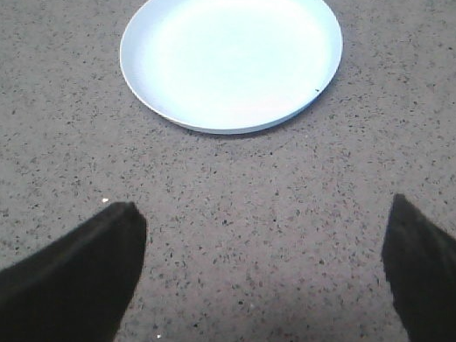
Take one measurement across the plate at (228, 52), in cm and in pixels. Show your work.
True size ~ 18.2 cm
Edges: (120, 52), (340, 52)
Size in pixels = 340 - 120 = 220 px
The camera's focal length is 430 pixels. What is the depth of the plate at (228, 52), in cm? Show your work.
Distance = focal length * true size / size in pixels = 430 * 18.2 / 220 = 35.6 cm
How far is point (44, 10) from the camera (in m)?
0.417
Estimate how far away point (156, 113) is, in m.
0.343
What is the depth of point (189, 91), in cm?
35.4
